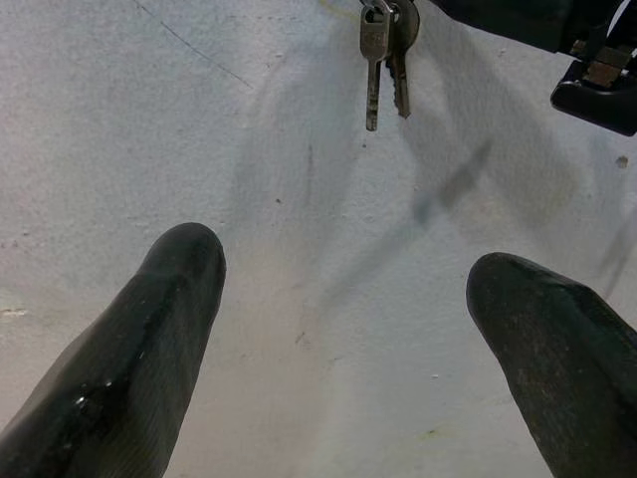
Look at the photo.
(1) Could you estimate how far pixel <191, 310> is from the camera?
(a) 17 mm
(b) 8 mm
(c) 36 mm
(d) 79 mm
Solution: (d) 79 mm
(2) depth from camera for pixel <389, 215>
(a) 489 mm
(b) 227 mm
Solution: (b) 227 mm
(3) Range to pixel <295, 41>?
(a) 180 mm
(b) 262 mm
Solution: (a) 180 mm
